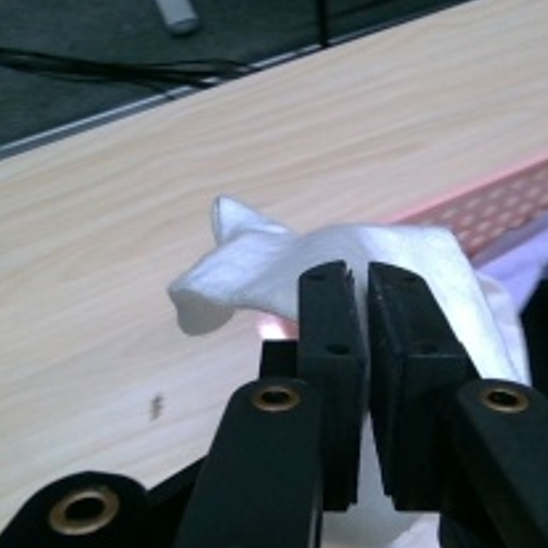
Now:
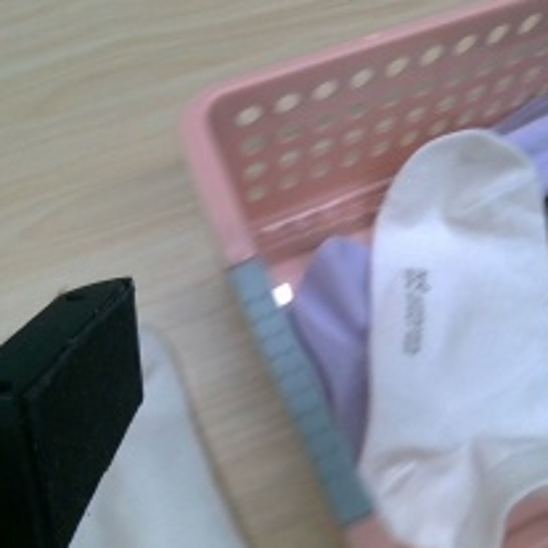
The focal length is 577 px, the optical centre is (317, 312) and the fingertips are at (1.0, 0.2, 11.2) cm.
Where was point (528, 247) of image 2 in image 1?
[507, 351]
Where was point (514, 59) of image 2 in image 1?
[490, 209]
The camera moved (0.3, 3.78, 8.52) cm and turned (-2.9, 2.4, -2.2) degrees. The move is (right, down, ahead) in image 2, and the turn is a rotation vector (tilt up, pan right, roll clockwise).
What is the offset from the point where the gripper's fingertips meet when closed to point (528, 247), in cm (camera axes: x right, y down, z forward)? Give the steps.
In image 1: (507, 351)
Lens distortion: small
With the camera's turn undone = (507, 351) rotated by (2.9, -2.4, 2.2) degrees = (479, 328)
Disparity in y = 328 - 247 = 81 px
Pixels from centre = 328 - 312 = 16 px
Depth = (focal length * move down - pixels from centre * move ahead) / disparity = (577 * 3.78 - 16 * 8.52) / 81 = (2181.06 - 136.32) / 81 = 2044.74 / 81 = 25.2 cm
Right of the camera = (x - centre x) * depth / focal length = (528 - 317) * 25.2 / 577 = 9.2 cm
Down from the camera = (y - centre y) * depth / focal length = (247 - 312) * 25.2 / 577 = -2.8 cm
Offset = (right, down, depth) - fingertips = (9.2, -2.8, 25.2) - (1.0, 0.2, 11.2) = (8.2, -3.0, 14.0) cm
Between the fingers? no
